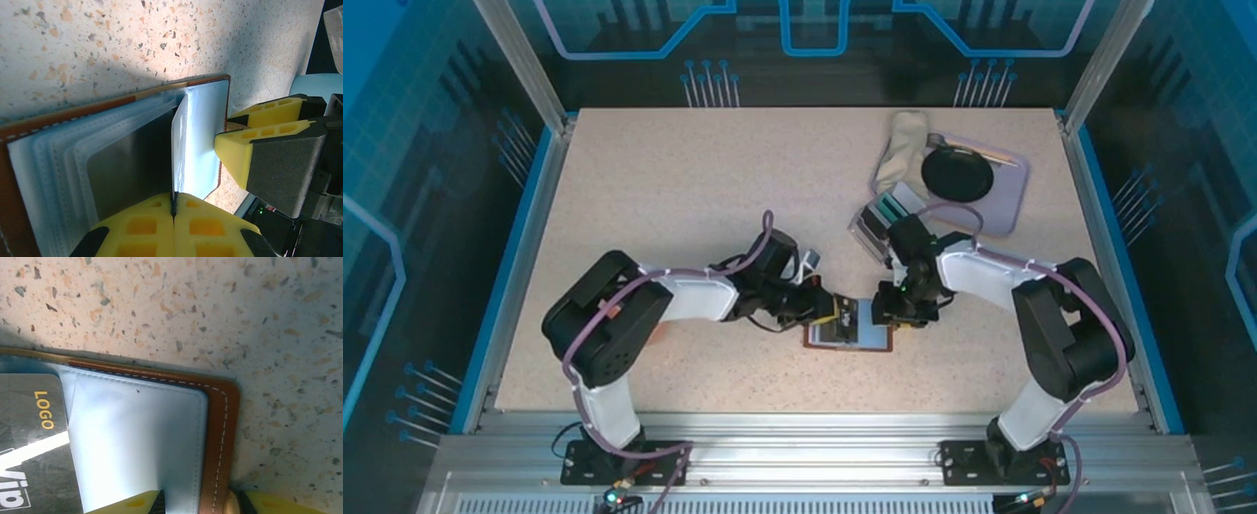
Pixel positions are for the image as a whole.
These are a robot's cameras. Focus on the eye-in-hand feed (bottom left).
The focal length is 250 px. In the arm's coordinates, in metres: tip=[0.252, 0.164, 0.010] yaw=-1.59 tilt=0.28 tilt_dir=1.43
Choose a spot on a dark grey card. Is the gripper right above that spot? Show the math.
Dark grey card: at (27, 447)
Spot straight below the gripper: (202, 503)
Offset right in the picture ≈ -0.066 m
Offset up in the picture ≈ 0.020 m
Picture right, in the arm's axes = (cos(yaw), sin(yaw)) = (cos(-1.59), sin(-1.59)) = (-0.019, -1.000)
Picture up, in the arm's axes = (-sin(yaw), cos(yaw)) = (1.000, -0.019)
Move = offset right · picture right + offset up · picture up = -0.066 · (-0.019, -1.000) + 0.020 · (1.000, -0.019) = (0.021, 0.066) m
Goal = tip + move = (0.252, 0.164) + (0.021, 0.066) = (0.273, 0.230) m
Length of the move = √(0.021² + 0.066²) = 0.069 m
Lined up (within 0.02 m)? 0.069 ≥ 0.02, so no
